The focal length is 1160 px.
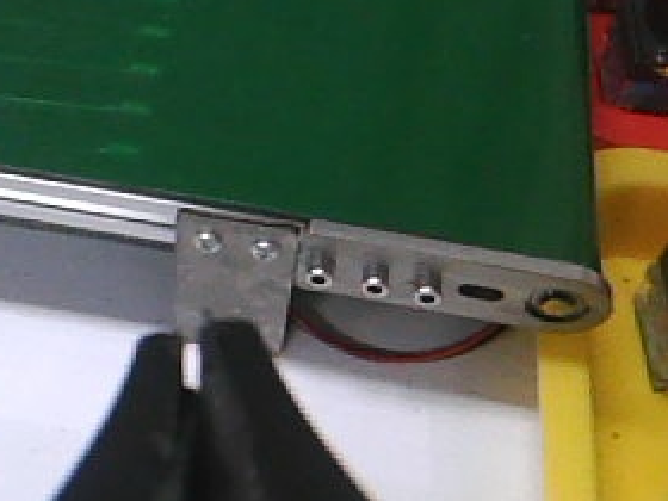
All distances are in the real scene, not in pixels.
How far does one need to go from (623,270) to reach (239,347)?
0.304 m

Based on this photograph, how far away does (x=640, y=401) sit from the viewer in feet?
1.212

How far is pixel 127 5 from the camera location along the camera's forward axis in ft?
1.125

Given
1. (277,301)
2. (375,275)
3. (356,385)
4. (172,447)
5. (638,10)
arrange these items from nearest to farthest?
(172,447) → (375,275) → (277,301) → (356,385) → (638,10)

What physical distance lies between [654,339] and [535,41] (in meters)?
0.096

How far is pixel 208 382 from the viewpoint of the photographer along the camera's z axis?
0.102 metres

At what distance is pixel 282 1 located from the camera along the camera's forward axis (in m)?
0.350

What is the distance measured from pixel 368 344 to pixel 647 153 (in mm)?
108

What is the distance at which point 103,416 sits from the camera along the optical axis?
0.351m

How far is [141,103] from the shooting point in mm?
324

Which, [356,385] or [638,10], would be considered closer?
[356,385]

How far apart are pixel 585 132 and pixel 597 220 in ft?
0.096

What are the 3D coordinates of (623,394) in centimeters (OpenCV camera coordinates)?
(8.5, 4.2, 37.0)

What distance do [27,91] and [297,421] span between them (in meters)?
0.248

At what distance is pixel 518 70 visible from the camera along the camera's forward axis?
1.133 ft

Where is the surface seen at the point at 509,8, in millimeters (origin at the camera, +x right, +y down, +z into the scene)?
(54, -74, 359)

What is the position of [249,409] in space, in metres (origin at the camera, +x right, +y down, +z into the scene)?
(-0.007, 0.013, 0.096)

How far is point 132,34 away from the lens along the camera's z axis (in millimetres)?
337

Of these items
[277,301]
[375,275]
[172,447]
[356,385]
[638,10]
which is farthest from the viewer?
[638,10]

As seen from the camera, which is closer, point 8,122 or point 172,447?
point 172,447

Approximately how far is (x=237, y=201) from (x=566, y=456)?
0.368ft

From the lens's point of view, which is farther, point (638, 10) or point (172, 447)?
point (638, 10)

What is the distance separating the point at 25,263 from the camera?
1.224 feet
